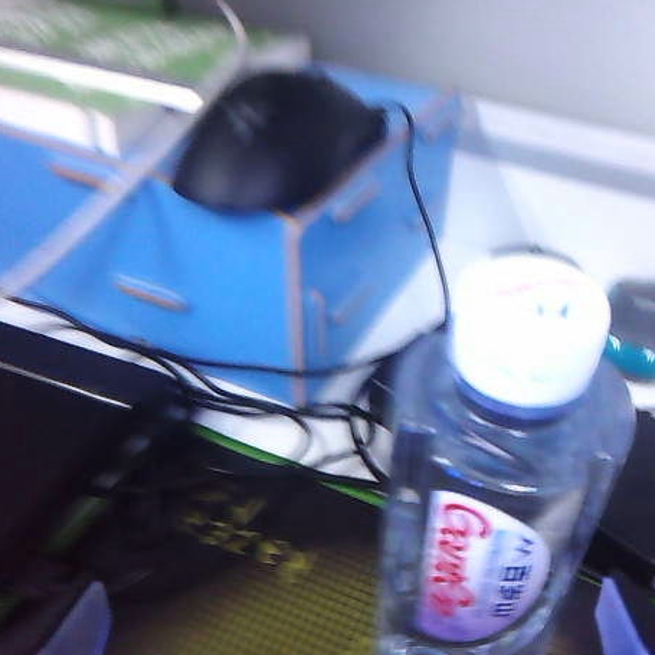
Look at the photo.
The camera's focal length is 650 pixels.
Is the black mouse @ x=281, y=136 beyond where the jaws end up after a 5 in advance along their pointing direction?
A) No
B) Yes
B)
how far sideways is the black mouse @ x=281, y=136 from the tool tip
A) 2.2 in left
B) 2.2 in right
A)
